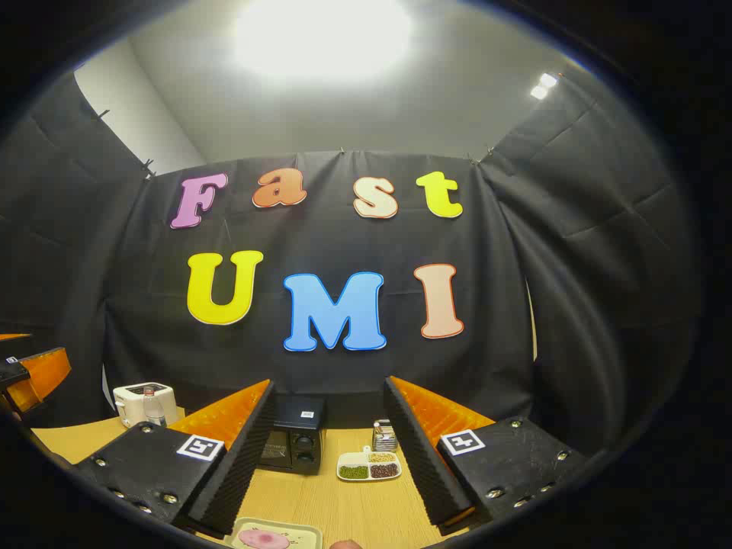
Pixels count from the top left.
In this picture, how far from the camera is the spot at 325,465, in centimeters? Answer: Roughly 45.4 centimeters.
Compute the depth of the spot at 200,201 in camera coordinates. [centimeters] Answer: Roughly 92.3 centimeters.
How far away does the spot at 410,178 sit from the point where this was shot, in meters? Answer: Roughly 1.103 meters.
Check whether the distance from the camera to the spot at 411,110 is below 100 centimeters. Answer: No.
